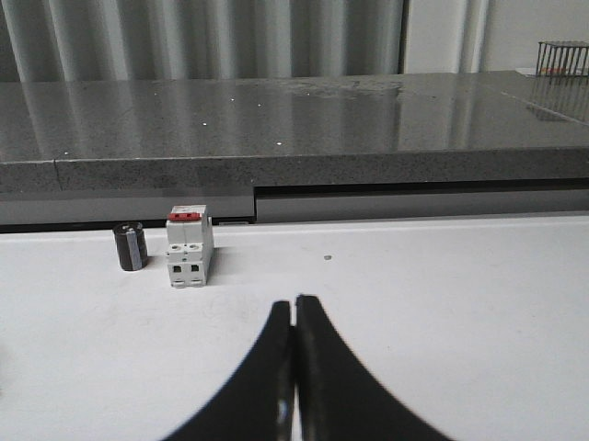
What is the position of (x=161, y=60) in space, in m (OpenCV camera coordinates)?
(-0.306, -0.353, 1.074)

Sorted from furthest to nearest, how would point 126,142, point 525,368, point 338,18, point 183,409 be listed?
point 338,18 → point 126,142 → point 525,368 → point 183,409

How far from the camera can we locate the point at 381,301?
430 mm

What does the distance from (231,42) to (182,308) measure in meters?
0.769

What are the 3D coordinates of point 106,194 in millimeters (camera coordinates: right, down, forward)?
(-226, -19, 556)

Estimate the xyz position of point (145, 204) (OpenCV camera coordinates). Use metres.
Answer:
(-0.180, -0.007, 0.563)

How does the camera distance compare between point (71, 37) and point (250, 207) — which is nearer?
point (250, 207)

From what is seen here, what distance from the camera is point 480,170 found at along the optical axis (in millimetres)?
549

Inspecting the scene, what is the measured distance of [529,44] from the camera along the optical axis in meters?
1.091

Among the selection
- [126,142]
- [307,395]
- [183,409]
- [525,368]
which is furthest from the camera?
[126,142]

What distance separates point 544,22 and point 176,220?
1049mm

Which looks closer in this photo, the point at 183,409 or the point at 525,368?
the point at 183,409

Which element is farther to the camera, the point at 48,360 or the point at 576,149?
the point at 576,149

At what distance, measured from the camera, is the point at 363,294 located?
1.446 ft

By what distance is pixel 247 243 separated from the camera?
0.536 metres

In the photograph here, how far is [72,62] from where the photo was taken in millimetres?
1054

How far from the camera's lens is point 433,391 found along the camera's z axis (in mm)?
333

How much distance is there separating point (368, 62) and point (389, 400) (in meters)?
1.094

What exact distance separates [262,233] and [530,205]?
1.139 feet

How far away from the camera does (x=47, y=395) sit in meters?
0.336

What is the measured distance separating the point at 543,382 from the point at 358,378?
0.330m

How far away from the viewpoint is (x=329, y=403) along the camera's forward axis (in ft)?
0.228

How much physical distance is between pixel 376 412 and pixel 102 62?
3.846 ft
